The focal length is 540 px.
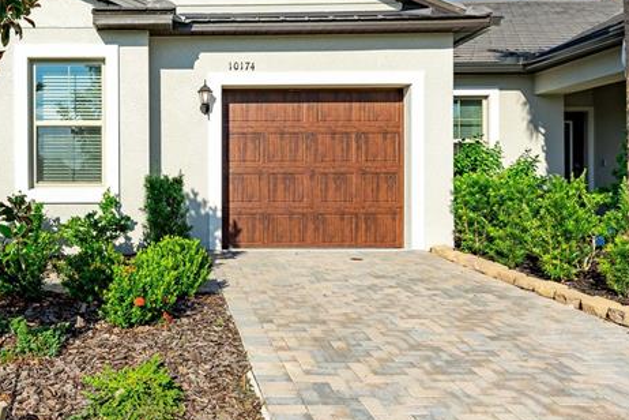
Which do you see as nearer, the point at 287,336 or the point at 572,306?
the point at 287,336

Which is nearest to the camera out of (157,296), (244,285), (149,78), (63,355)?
(63,355)

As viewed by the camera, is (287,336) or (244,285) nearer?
(287,336)

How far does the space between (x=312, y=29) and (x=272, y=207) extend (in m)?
2.96

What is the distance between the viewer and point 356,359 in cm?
448

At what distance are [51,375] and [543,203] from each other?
20.3 feet

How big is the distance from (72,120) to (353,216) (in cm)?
482

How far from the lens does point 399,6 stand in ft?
32.5

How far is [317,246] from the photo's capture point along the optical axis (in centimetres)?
936

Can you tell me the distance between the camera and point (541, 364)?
477 centimetres

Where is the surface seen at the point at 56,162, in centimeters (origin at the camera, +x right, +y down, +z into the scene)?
(-384, -70, 730)

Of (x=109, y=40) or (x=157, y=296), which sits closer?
(x=157, y=296)

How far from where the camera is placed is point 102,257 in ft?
16.9

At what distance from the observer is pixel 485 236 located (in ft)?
28.9

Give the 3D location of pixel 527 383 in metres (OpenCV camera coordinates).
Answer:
(1.39, 1.20, 4.34)

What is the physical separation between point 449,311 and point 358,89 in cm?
445

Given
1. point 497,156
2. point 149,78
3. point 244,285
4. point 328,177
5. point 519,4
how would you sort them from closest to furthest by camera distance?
1. point 244,285
2. point 149,78
3. point 328,177
4. point 497,156
5. point 519,4

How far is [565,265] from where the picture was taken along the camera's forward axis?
24.1ft

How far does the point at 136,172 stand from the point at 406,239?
4.59 m

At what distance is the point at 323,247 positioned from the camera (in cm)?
935

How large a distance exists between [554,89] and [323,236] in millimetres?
6255

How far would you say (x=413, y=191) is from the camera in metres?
9.44

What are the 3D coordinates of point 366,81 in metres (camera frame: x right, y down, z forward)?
(0.73, -2.12, 9.12)
